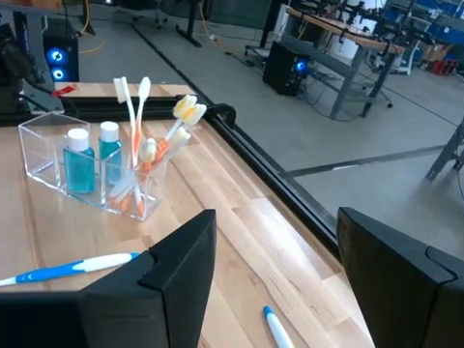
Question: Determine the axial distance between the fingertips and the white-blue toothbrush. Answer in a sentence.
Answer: It's 186 mm.

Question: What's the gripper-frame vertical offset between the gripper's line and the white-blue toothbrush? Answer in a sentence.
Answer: Moving 160 mm down aligns it.

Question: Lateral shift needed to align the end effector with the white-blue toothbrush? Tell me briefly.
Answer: Roughly 187 mm to the left for the white-blue toothbrush.

